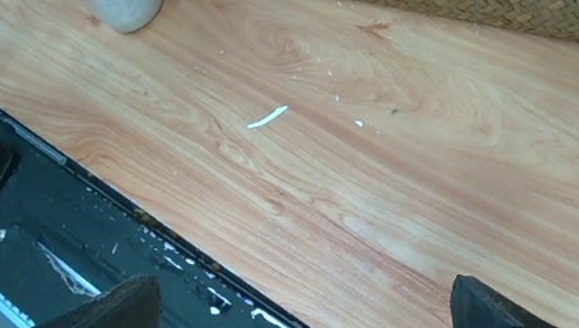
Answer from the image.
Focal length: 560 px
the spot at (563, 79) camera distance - 347 mm
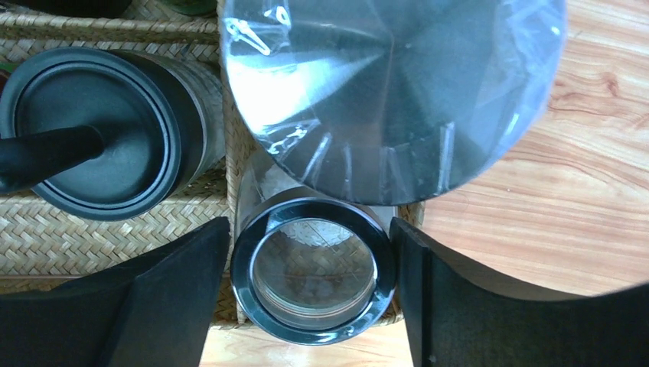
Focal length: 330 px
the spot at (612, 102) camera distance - 225 mm
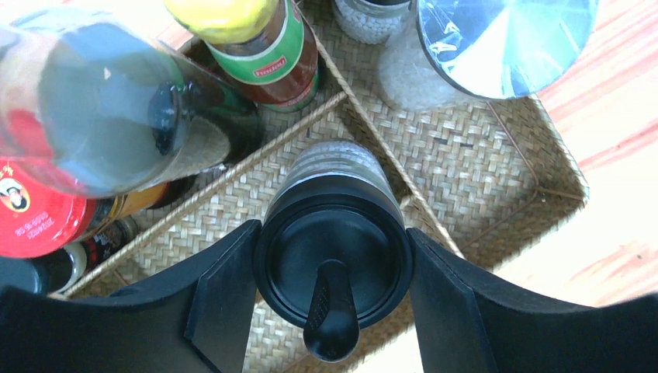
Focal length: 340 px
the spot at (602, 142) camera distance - 290 mm
